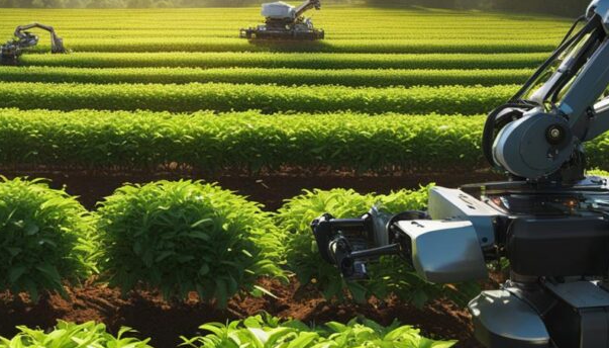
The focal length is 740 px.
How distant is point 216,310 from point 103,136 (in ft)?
19.7

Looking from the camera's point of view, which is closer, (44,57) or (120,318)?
(120,318)

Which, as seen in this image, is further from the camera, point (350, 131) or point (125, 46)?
point (125, 46)

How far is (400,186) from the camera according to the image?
11.4m

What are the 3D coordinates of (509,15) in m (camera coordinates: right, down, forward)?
(19.40, -15.00, 71.79)

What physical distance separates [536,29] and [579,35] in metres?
52.9

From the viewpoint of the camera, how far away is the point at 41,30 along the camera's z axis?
47.8 meters

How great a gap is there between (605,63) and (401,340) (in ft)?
5.97

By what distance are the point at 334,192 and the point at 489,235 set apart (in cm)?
270

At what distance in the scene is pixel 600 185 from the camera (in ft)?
14.5

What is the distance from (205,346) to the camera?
352 centimetres

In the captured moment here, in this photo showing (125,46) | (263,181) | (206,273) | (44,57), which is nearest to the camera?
(206,273)

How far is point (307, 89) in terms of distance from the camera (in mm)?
18538

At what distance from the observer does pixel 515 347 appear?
388cm

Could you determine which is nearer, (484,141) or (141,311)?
(484,141)

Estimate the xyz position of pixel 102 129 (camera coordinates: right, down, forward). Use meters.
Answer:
(-3.12, -0.68, 11.19)

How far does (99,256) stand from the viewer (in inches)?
225

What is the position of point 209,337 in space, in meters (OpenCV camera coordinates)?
(-0.48, 0.82, 3.66)

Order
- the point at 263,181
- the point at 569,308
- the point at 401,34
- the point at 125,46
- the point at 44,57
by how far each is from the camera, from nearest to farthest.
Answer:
the point at 569,308, the point at 263,181, the point at 44,57, the point at 125,46, the point at 401,34

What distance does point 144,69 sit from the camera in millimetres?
26493

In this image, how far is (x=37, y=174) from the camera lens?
11.4 meters

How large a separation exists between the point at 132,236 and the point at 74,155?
6.28 m

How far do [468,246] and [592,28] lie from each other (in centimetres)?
140
